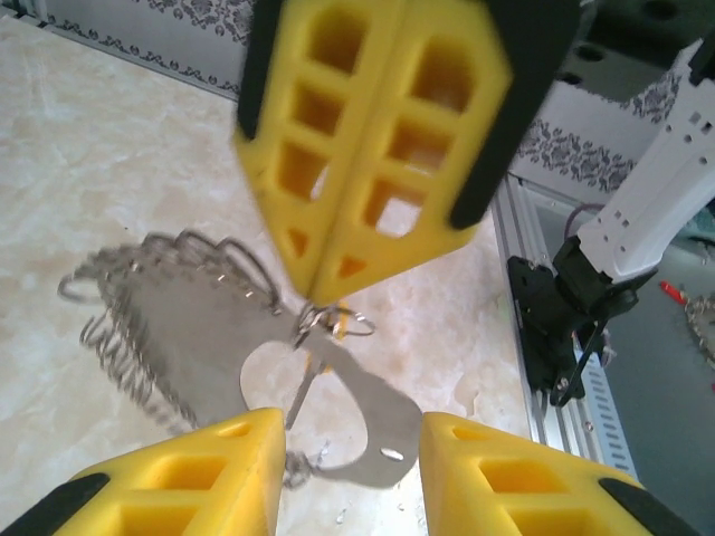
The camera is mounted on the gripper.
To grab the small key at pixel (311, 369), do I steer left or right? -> left
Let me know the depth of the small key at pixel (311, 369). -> about 40.8 centimetres
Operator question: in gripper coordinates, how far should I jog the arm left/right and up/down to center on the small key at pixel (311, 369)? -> left: 3.9 centimetres, down: 18.8 centimetres
